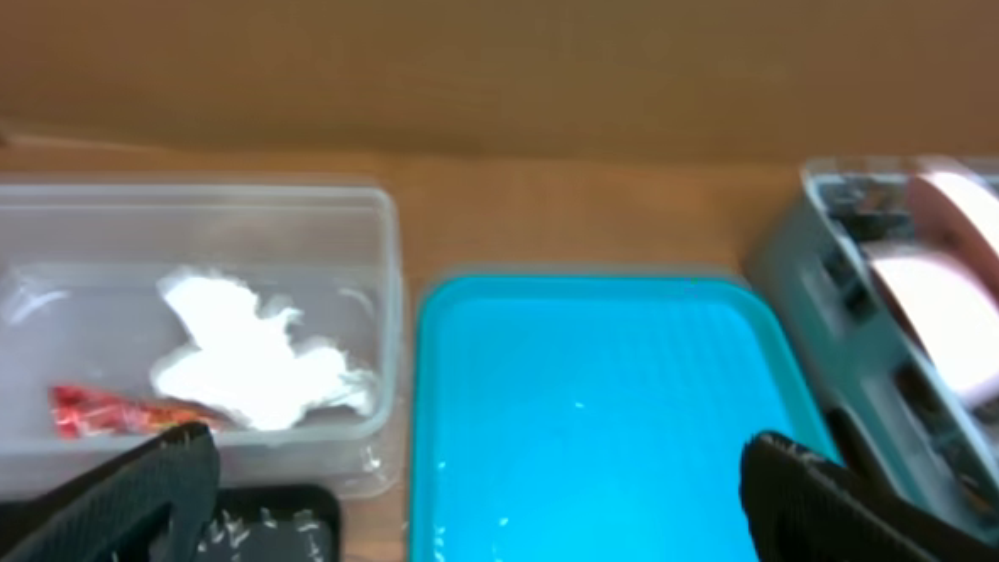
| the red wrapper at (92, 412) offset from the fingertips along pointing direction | 8.0 in |
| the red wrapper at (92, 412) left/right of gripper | Left |
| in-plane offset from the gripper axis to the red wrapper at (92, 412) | 10.1 in to the left; 6.9 in down |
